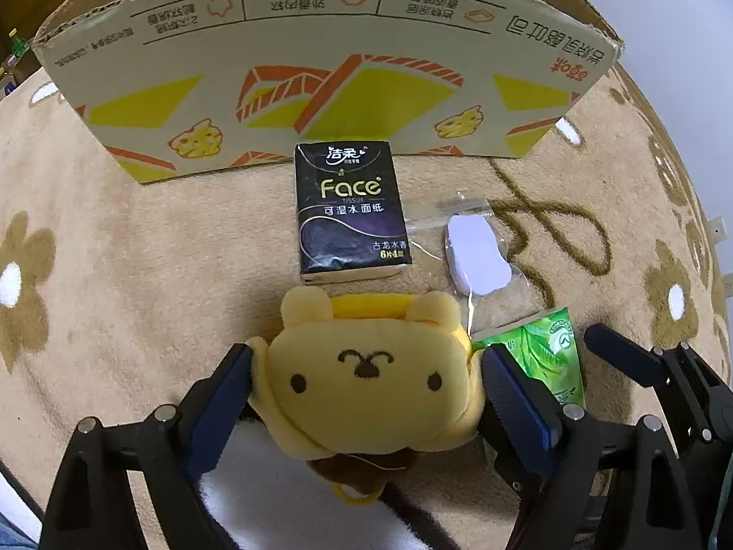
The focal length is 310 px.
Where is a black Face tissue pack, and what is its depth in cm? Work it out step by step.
Pixel: (351, 213)
Opposite edges: (296, 214), (401, 206)
Apparent size = √((401 − 296)² + (214 − 206)²) = 105 px
Physical size ≈ 4.6 cm
Depth = focal length × physical size ÷ apparent size = 310 × 4.6 ÷ 105 = 13.6 cm
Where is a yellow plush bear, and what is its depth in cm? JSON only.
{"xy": [368, 382], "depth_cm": 9.4}
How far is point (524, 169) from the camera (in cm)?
17.9
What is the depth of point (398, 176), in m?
0.162
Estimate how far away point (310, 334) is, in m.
0.104
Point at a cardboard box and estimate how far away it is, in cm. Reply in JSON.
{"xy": [322, 83], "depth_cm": 10.3}
